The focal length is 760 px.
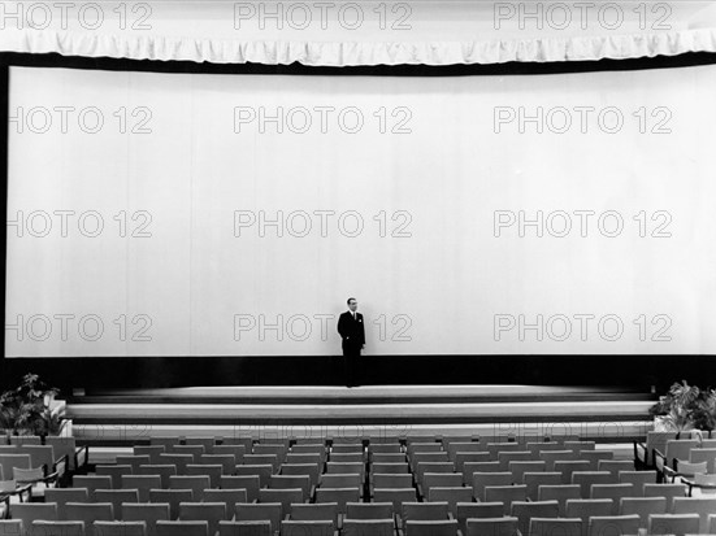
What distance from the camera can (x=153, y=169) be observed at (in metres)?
13.4

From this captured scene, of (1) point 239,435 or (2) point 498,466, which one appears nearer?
(2) point 498,466

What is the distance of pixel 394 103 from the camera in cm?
1374

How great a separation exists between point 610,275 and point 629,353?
139 centimetres

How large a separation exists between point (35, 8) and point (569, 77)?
937 centimetres

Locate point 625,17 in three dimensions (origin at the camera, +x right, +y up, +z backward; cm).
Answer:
(467, 438, -1325)

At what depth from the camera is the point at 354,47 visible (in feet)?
43.1

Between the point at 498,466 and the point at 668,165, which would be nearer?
the point at 498,466

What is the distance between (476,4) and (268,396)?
296 inches

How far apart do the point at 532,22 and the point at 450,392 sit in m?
6.65

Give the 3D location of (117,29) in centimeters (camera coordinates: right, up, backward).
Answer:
(-419, 416, -1325)

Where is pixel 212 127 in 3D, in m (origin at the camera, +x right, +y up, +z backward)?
(-2.59, 2.50, -13.55)

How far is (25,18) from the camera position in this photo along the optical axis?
42.8ft

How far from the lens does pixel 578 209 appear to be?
530 inches

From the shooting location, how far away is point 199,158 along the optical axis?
1350 cm

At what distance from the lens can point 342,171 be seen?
44.8ft

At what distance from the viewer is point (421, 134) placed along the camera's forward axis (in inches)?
540

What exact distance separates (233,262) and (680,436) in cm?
769

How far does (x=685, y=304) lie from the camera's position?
13101 mm

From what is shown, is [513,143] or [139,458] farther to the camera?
[513,143]

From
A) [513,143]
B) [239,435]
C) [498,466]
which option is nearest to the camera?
[498,466]

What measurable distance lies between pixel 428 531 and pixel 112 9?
1084 centimetres

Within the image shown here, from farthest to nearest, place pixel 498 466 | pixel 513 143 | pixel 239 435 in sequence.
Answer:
pixel 513 143
pixel 239 435
pixel 498 466
